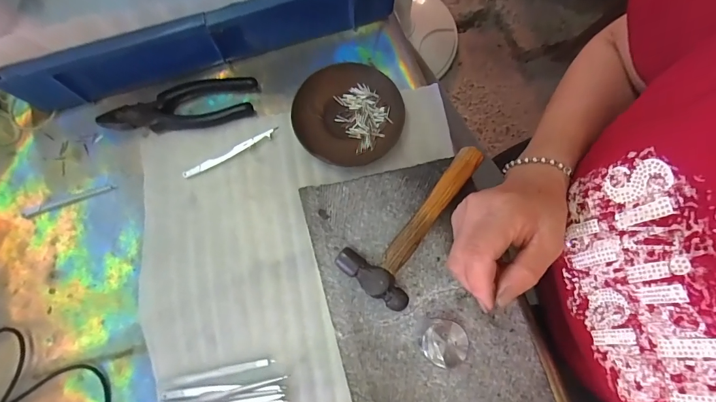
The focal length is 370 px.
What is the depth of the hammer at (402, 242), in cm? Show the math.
Opposite edges: (474, 146), (390, 309)
Physical size across the view ≈ 15.3 cm
Apparent size = √((474 − 390)² + (309 − 146)²) = 183 px
Depth = focal length × physical size ÷ apparent size = 370 × 15.3 ÷ 183 = 30.9 cm
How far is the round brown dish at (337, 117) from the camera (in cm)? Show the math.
Opposite edges: (290, 114), (405, 114)
Physical size across the view ≈ 12.4 cm
Apparent size = 405 − 290 = 115 px
Depth = focal length × physical size ÷ apparent size = 370 × 12.4 ÷ 115 = 39.9 cm
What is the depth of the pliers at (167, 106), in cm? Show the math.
Opposite edges: (101, 114), (258, 92)
Physical size across the view ≈ 16.9 cm
Apparent size = √((258 − 101)² + (114 − 92)²) = 159 px
Depth = focal length × physical size ÷ apparent size = 370 × 16.9 ÷ 159 = 39.3 cm
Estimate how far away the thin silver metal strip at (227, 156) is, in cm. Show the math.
Opposite edges: (183, 177), (276, 129)
Physical size across the view ≈ 10.9 cm
Apparent size = √((276 − 183)² + (177 − 129)²) = 105 px
Depth = focal length × physical size ÷ apparent size = 370 × 10.9 ÷ 105 = 38.4 cm
